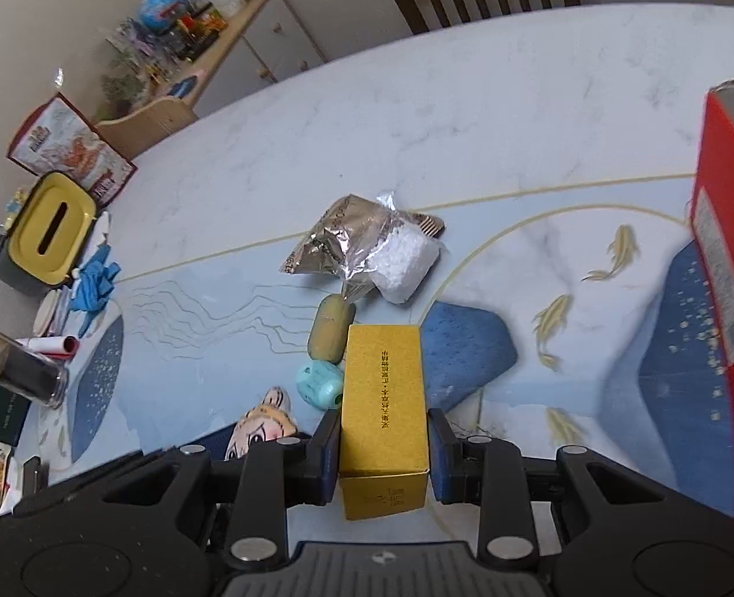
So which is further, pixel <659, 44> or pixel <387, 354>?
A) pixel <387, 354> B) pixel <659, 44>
B

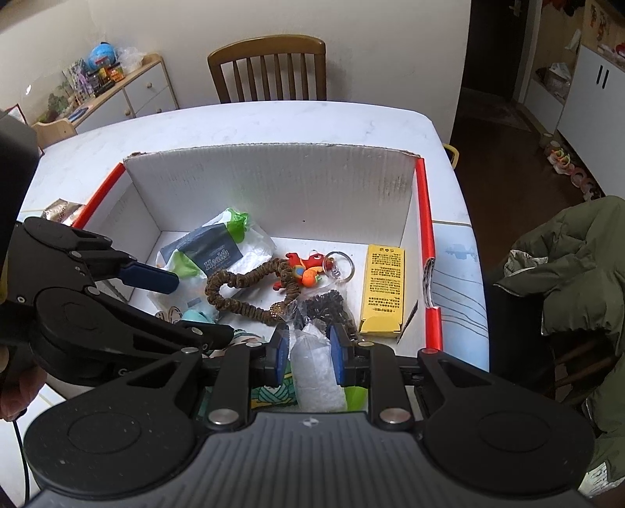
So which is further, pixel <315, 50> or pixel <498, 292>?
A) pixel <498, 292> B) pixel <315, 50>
B

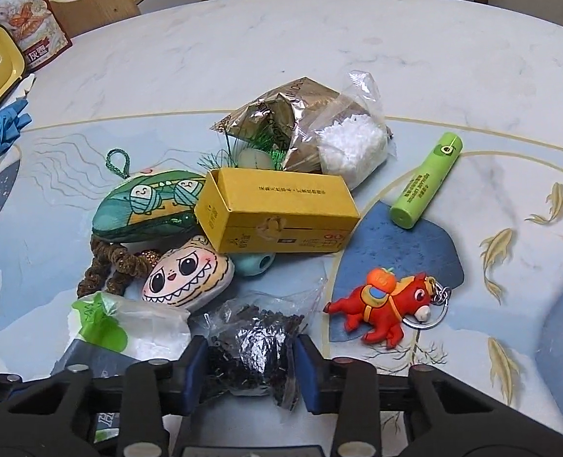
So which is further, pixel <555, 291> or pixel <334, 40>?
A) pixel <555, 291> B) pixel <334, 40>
B

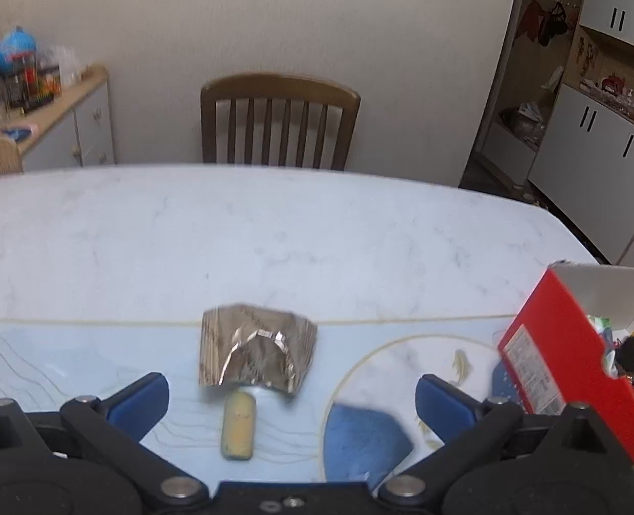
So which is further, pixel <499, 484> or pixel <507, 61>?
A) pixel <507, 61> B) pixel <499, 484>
A

